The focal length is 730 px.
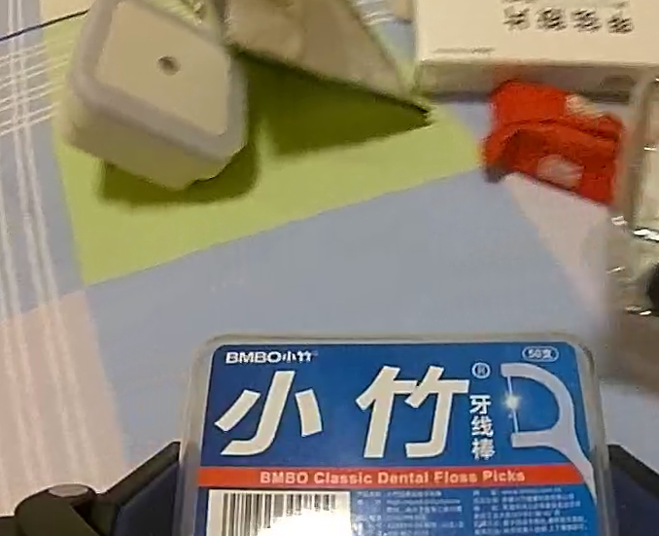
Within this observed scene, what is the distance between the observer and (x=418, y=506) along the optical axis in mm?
122

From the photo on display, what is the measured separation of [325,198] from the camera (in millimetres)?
247

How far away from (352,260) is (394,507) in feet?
0.39

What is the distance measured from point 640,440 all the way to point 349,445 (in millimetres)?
107

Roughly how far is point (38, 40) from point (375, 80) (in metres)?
0.17

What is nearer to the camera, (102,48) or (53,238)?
(102,48)

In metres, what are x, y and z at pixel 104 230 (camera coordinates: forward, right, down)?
(0.245, -0.078, -0.013)

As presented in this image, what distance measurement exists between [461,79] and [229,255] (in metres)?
0.11

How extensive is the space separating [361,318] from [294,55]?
8.6 centimetres

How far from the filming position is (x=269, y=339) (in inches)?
5.59

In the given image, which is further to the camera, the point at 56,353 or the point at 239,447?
the point at 56,353

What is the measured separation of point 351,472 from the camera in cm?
12.6

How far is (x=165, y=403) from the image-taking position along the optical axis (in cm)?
20.7

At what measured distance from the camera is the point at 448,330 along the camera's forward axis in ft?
0.71

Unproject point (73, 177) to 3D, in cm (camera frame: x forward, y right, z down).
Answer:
(25.9, -9.6, -3.4)

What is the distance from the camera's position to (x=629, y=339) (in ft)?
0.69

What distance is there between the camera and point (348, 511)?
4.83 inches

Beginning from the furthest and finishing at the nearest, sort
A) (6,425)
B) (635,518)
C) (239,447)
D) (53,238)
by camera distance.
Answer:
(53,238), (6,425), (239,447), (635,518)

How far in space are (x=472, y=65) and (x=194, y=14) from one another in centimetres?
13.5

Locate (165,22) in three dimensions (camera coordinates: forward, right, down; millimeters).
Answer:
(243, -59, -86)

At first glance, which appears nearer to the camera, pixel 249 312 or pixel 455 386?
pixel 455 386

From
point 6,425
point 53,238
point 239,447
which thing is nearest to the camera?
point 239,447

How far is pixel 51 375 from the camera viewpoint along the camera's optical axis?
213 mm
